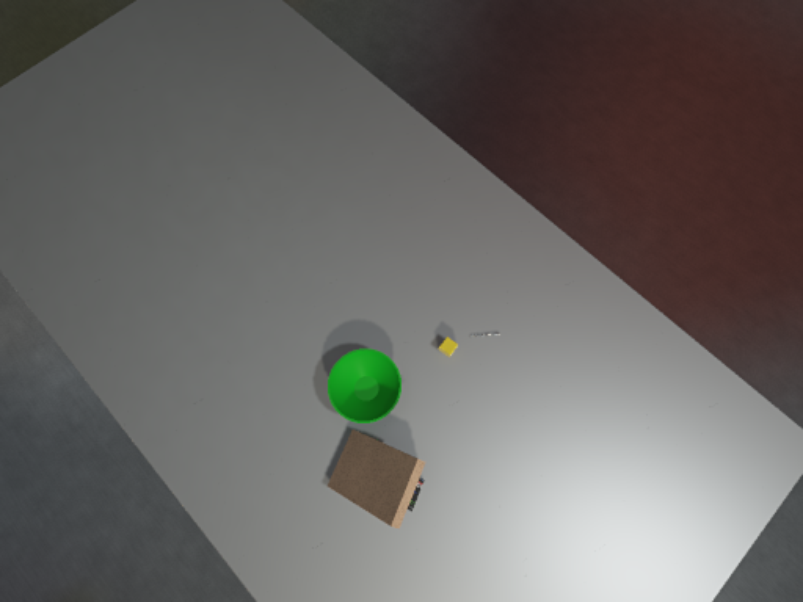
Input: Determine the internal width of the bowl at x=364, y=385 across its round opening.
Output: 11.7 cm
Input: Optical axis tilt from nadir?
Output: 18°
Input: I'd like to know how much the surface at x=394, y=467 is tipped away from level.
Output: 40°
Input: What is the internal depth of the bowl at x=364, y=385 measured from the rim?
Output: 4.0 cm
